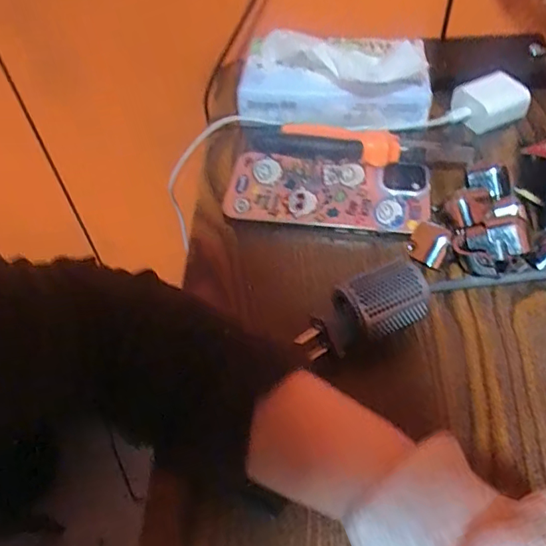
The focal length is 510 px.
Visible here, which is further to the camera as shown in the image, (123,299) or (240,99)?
(240,99)

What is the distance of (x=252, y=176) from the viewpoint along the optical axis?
0.38 m

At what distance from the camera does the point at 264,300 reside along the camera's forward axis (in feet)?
1.12

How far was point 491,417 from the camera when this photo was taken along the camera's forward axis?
0.889 feet

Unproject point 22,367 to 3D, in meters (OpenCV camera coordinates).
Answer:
(-0.159, 0.060, 0.325)

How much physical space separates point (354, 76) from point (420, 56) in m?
0.05

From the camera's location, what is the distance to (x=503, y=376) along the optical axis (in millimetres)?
285

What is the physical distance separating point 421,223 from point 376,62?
0.14 m

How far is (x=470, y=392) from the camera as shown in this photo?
28.0 cm

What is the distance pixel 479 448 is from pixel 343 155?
214 millimetres

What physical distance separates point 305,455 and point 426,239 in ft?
0.57

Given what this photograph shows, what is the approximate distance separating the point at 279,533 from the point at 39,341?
0.18 meters

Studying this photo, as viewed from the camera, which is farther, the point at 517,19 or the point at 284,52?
the point at 517,19

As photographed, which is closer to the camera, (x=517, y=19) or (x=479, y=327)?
(x=479, y=327)

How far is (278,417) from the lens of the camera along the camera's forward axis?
21.6 cm

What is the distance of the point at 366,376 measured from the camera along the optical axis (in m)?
0.30

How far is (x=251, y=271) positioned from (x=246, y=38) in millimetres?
227

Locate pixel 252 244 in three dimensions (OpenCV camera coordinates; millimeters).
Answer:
(-14, -20, 360)

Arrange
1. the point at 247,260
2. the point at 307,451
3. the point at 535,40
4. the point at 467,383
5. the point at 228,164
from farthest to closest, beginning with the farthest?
the point at 535,40 → the point at 228,164 → the point at 247,260 → the point at 467,383 → the point at 307,451

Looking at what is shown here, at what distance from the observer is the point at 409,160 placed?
1.198 feet

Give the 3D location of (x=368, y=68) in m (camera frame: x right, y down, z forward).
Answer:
(0.072, -0.154, 0.385)

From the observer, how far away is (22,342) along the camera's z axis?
1.012ft

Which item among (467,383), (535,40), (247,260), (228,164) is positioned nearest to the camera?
(467,383)
